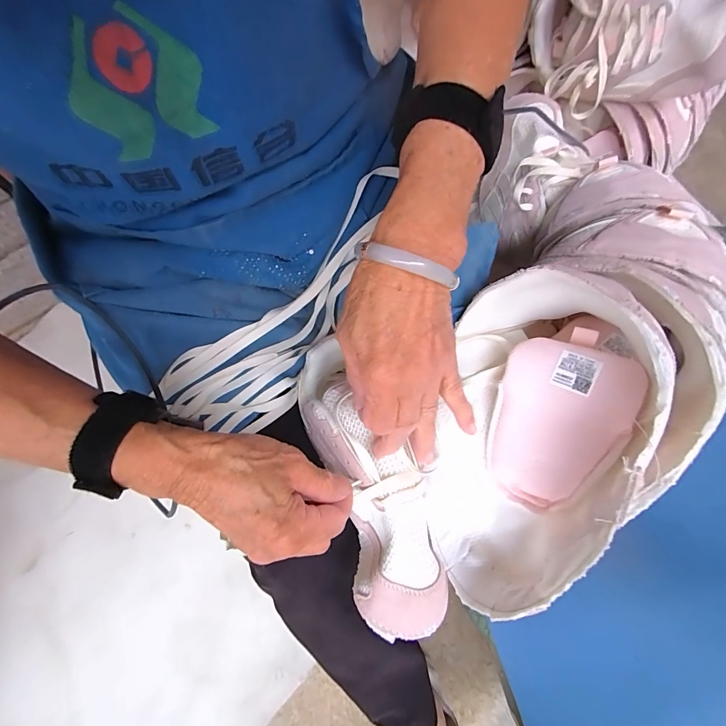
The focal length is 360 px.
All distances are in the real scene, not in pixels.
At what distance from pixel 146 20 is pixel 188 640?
745 mm

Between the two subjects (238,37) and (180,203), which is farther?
(180,203)

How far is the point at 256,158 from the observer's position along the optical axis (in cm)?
23.5

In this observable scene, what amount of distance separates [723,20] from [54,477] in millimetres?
1108

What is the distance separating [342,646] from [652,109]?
75.8 centimetres

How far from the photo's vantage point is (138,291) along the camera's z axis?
285 mm

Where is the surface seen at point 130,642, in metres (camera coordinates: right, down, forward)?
(-0.365, 0.440, 0.570)

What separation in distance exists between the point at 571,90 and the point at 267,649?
35.88 inches

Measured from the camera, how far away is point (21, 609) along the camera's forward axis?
56.7 centimetres

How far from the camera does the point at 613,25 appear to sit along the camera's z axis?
0.420 m

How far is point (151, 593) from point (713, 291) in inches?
31.64

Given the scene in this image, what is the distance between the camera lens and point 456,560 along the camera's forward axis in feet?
0.897

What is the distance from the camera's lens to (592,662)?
0.433 metres

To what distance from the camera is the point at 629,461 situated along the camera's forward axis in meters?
0.194

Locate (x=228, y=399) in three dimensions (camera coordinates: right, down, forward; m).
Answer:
(-0.109, 0.030, 0.294)

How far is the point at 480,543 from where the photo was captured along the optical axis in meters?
0.275

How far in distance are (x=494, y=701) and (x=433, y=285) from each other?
677mm

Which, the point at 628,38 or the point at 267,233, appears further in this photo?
the point at 628,38

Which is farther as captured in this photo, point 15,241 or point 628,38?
point 15,241

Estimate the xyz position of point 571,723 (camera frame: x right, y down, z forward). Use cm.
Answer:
(23.2, 40.1, 40.4)

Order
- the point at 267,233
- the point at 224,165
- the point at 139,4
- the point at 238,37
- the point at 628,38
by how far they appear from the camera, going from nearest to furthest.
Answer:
the point at 139,4
the point at 238,37
the point at 224,165
the point at 267,233
the point at 628,38

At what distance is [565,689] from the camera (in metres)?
0.425

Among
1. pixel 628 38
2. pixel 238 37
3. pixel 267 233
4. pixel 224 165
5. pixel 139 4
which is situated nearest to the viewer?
pixel 139 4
